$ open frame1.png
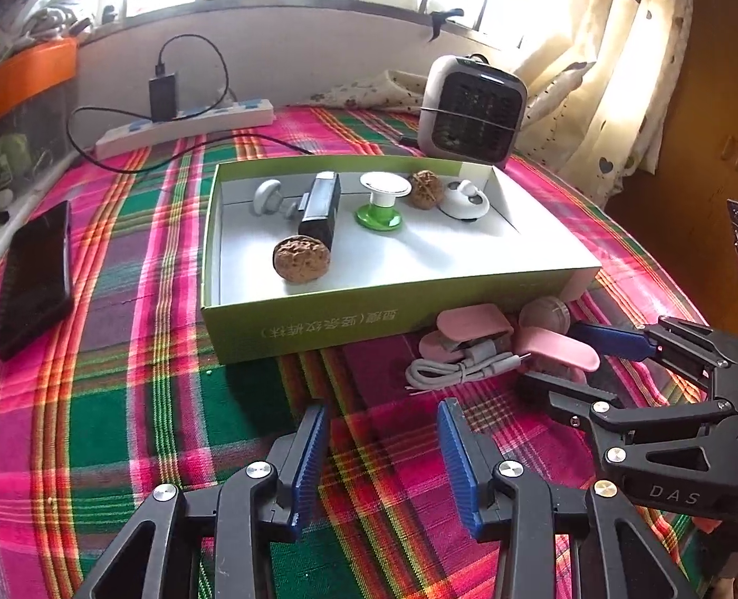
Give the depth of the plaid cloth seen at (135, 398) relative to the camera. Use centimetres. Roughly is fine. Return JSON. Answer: {"value_cm": 11}
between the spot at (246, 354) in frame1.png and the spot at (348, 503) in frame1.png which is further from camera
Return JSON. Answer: {"value": "spot at (246, 354) in frame1.png"}
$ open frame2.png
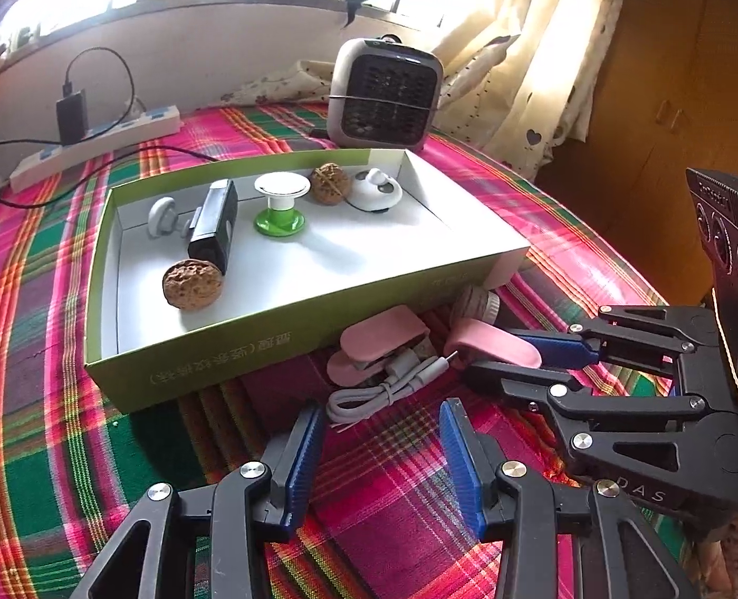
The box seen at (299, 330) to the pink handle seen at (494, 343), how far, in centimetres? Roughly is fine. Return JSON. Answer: {"value_cm": 9}
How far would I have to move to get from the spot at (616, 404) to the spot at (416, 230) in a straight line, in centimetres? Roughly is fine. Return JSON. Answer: {"value_cm": 18}
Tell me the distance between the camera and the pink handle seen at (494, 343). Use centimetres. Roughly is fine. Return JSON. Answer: {"value_cm": 14}
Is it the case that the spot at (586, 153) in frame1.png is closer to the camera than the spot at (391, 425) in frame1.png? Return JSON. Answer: {"value": false}
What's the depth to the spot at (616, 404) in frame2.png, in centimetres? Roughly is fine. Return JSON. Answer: {"value_cm": 9}
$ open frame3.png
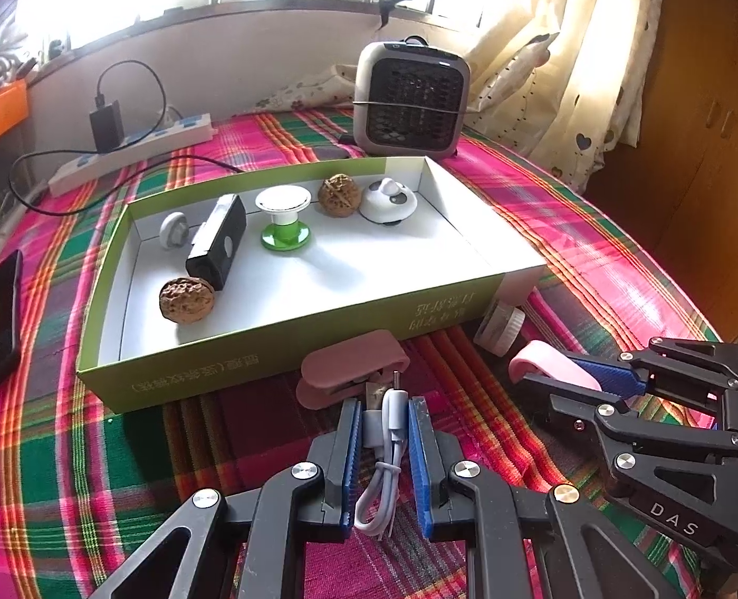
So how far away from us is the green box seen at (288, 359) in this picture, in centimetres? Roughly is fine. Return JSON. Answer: {"value_cm": 13}
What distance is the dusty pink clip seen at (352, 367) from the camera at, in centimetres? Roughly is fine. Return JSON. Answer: {"value_cm": 13}
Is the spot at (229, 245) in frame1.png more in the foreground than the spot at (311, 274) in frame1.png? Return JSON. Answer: {"value": false}
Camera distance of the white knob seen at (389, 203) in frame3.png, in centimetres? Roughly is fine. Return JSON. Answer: {"value_cm": 23}
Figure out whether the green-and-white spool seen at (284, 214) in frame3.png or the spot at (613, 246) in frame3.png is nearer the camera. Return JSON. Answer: {"value": "green-and-white spool seen at (284, 214) in frame3.png"}
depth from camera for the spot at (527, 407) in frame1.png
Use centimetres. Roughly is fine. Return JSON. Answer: {"value_cm": 14}
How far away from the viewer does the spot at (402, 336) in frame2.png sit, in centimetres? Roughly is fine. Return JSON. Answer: {"value_cm": 14}
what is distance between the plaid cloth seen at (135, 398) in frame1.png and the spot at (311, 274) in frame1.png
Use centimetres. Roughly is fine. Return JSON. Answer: {"value_cm": 11}
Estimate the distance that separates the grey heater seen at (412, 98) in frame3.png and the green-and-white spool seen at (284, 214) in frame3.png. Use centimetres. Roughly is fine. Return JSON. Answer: {"value_cm": 20}
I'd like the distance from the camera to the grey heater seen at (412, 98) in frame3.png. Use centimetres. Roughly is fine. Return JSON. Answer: {"value_cm": 28}
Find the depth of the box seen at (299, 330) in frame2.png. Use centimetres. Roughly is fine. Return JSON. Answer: {"value_cm": 13}
